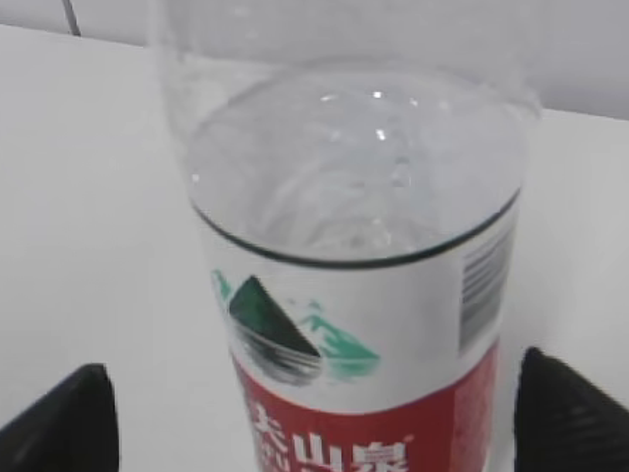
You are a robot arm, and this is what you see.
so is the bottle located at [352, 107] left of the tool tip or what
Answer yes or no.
no
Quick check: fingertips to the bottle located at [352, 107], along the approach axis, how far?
Depth-wise, along the approach, the bottle located at [352, 107] lies in front of the fingers by 29.0 cm.
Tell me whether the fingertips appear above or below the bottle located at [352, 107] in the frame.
The fingertips appear below the bottle located at [352, 107] in the frame.
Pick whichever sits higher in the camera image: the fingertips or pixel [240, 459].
The fingertips are higher in the camera image.
